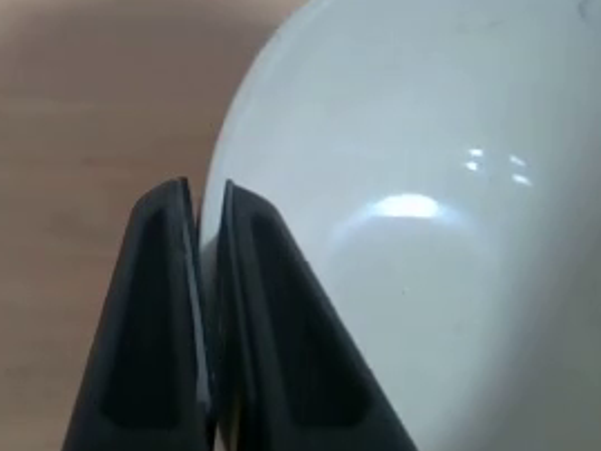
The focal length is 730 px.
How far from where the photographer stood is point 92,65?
0.581ft

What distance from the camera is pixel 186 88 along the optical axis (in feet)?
0.608

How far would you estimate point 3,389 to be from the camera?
0.443 feet

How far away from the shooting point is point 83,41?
7.08 inches

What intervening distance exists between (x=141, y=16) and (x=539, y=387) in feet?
0.438

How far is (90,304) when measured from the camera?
0.149m

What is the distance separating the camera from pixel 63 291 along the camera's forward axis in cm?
14.7

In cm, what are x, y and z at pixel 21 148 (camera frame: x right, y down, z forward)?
(-6.3, -1.8, 15.8)

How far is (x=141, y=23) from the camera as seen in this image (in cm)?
19.0

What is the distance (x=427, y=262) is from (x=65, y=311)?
0.083 meters

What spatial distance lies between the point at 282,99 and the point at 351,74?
2.0 centimetres

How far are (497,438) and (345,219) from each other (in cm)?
6.1

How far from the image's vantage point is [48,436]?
138mm

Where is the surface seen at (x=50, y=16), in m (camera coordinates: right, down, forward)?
(-0.064, -0.054, 0.179)

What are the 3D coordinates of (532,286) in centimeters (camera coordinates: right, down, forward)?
(5.2, 1.4, 18.3)

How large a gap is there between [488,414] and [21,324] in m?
0.107

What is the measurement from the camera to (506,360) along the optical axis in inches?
7.10

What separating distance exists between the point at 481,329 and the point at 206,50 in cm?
9.8
